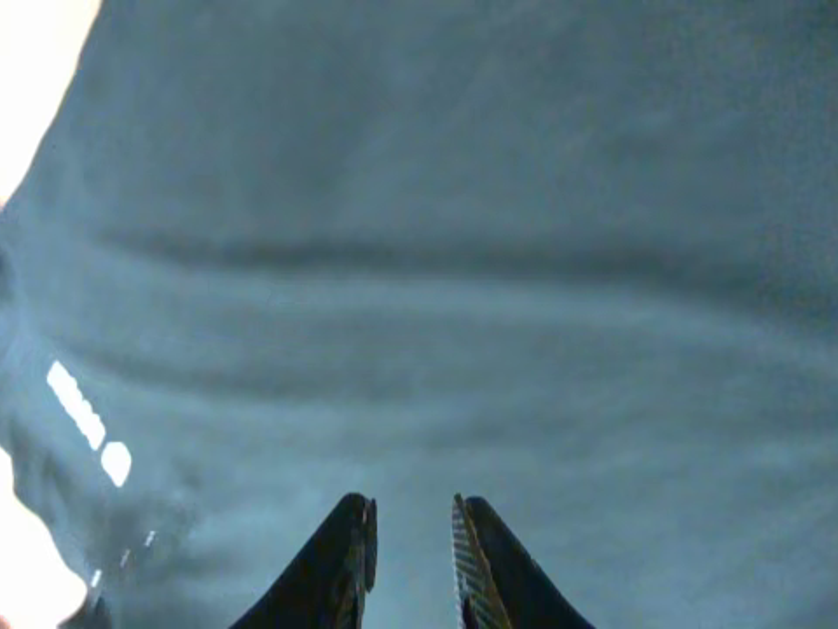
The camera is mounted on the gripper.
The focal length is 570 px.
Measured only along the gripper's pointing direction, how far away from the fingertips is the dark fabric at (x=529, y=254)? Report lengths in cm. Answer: roughly 12.2 centimeters
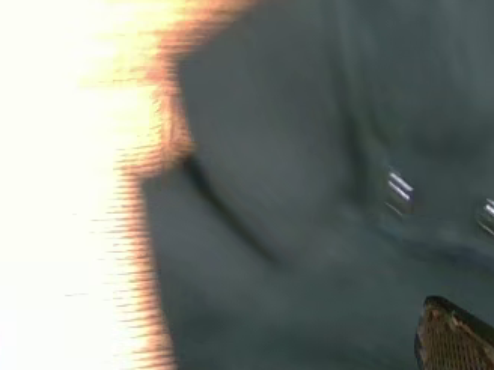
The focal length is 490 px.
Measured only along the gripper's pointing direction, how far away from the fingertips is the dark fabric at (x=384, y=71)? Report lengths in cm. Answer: roughly 11.1 centimeters
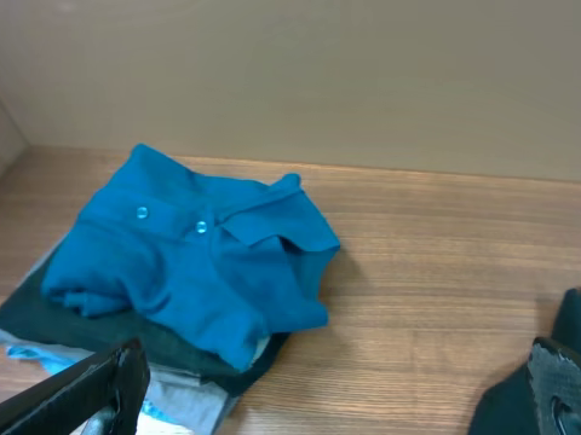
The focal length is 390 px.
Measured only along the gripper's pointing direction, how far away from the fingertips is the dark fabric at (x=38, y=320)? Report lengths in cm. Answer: roughly 19.2 centimeters
